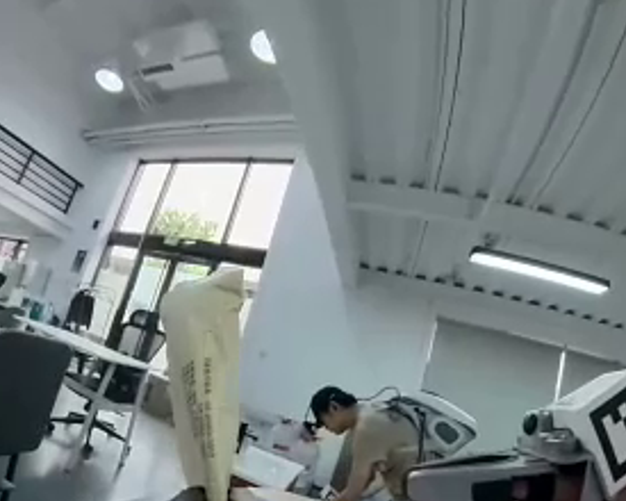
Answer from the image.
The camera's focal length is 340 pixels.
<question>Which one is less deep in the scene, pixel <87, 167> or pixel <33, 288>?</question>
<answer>pixel <33, 288></answer>
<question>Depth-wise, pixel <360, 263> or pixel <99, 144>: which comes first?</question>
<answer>pixel <360, 263></answer>
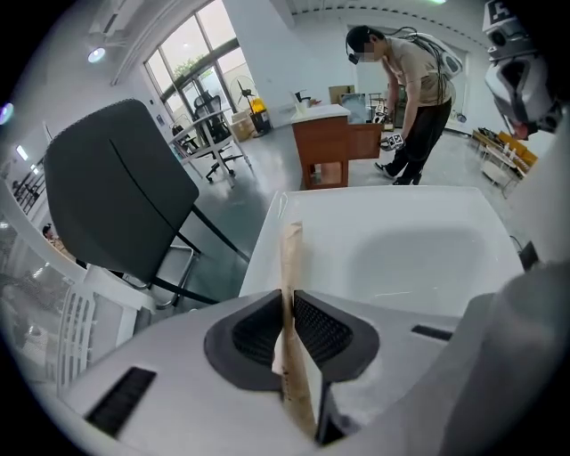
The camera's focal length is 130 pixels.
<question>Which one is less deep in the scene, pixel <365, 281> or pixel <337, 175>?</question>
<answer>pixel <365, 281></answer>
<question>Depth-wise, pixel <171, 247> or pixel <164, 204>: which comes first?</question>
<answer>pixel <164, 204></answer>
